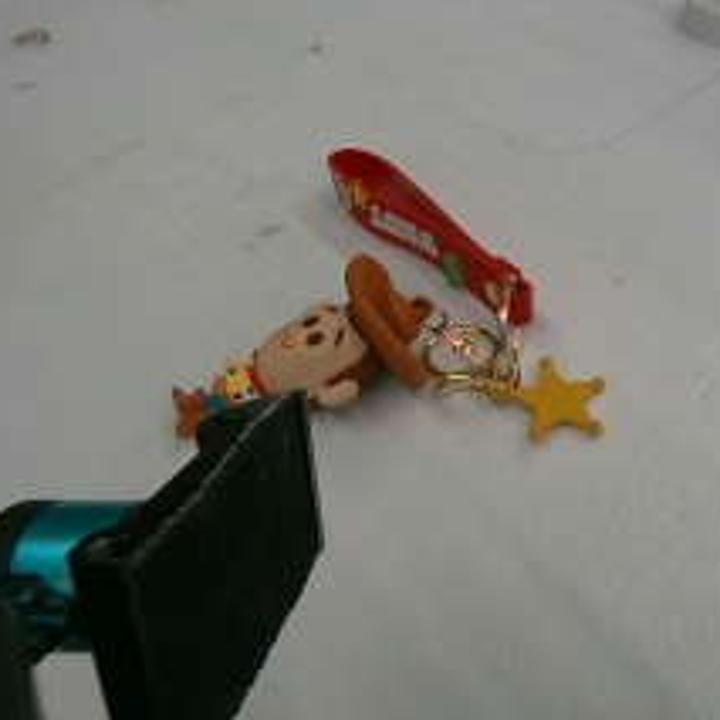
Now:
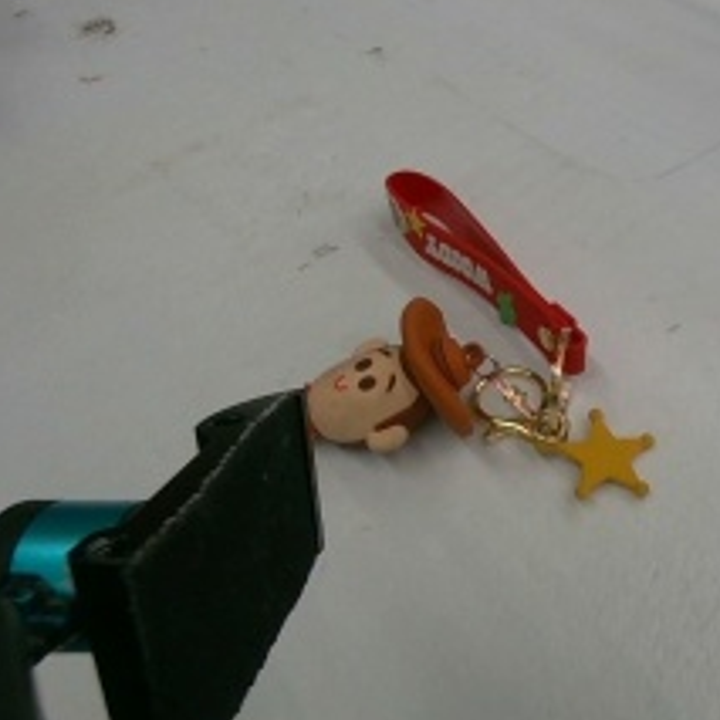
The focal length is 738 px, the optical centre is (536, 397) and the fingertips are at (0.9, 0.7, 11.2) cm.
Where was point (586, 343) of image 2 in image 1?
[532, 293]
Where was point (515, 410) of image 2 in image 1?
[466, 361]
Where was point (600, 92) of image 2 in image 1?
[536, 75]
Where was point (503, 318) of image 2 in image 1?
[451, 281]
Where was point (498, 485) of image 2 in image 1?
[451, 433]
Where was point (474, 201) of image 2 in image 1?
[417, 175]
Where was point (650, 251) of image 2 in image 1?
[593, 213]
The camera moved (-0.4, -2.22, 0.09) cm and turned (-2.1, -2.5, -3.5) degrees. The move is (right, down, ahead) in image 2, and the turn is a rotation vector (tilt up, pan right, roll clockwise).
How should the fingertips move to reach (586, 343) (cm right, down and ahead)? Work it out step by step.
In image 1: (532, 293)
Lens distortion: small
Without the rotation = (532, 293) rotated by (2.1, 2.5, 3.5) degrees = (572, 266)
Parallax in y = 266 − 343 = -77 px
Pixels from centre = 266 − 397 = -131 px
Depth = (focal length × move down − pixels from centre × move ahead) / parallax = (738 × (-2.22) − (-131) × 0.09) / (-77) = (-1638.36 − (-11.79)) / (-77) = -1626.57 / (-77) = 21.1 cm
Right of the camera = (x − centre x) × depth / focal length = (586 − 536) × 21.1 / 738 = 1.4 cm
Down from the camera = (y − centre y) × depth / focal length = (343 − 397) × 21.1 / 738 = -1.5 cm
Offset = (right, down, depth) − fingertips = (1.4, -1.5, 21.1) − (0.9, 0.7, 11.2) = (0.5, -2.2, 9.9) cm
Would the fingertips close on that exact spot? no
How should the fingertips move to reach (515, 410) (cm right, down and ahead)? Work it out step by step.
In image 1: (466, 361)
Lens distortion: small
Without the rotation = (466, 361) rotated by (2.1, 2.5, 3.5) degrees = (501, 331)
Parallax in y = 331 − 410 = -79 px
Pixels from centre = 331 − 397 = -66 px
Depth = (focal length × move down − pixels from centre × move ahead) / parallax = (738 × (-2.22) − (-66) × 0.09) / (-79) = (-1638.36 − (-5.94)) / (-79) = -1632.42 / (-79) = 20.7 cm
Right of the camera = (x − centre x) × depth / focal length = (515 − 536) × 20.7 / 738 = -0.6 cm
Down from the camera = (y − centre y) × depth / focal length = (410 − 397) × 20.7 / 738 = 0.4 cm
Offset = (right, down, depth) − fingertips = (-0.6, 0.4, 20.7) − (0.9, 0.7, 11.2) = (-1.5, -0.3, 9.5) cm
Would the fingertips close on that exact spot? no
